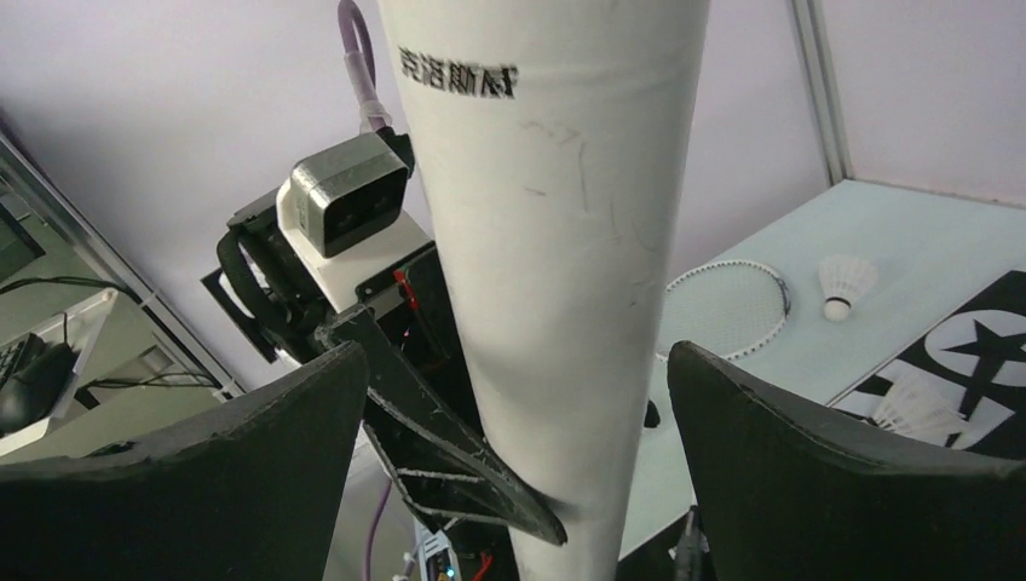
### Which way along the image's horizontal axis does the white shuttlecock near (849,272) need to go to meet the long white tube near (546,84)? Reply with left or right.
Left

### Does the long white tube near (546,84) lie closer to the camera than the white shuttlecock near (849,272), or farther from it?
Closer

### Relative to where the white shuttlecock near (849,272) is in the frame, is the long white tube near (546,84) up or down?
Up

